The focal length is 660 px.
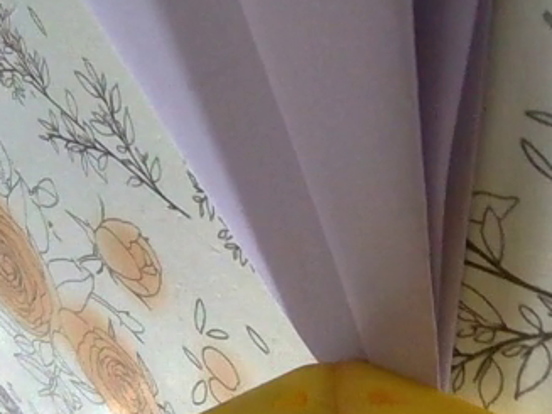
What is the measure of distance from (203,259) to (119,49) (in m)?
0.035

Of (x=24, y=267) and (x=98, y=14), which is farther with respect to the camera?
(x=24, y=267)

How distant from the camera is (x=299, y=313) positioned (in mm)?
93

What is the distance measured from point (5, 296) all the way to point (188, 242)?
0.090 meters

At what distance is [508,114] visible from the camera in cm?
6.1

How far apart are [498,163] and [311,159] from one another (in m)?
0.023

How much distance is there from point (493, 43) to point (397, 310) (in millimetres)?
34

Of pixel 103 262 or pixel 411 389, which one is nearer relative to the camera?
pixel 411 389

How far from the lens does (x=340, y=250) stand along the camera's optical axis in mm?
81

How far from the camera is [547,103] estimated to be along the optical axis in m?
0.058

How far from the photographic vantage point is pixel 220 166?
0.302 feet

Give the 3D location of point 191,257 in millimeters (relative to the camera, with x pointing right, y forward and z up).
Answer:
(-14, 110, -8)

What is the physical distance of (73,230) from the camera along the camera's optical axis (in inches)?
5.32

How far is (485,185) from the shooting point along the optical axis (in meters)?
0.066

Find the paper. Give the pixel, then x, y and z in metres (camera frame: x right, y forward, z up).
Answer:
(324,46), at (0.005, 0.069, 0.017)

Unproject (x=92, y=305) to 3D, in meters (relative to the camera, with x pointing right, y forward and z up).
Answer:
(-0.038, 0.143, -0.020)

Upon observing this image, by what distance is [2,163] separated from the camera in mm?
144

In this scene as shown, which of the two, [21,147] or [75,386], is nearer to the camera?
[21,147]
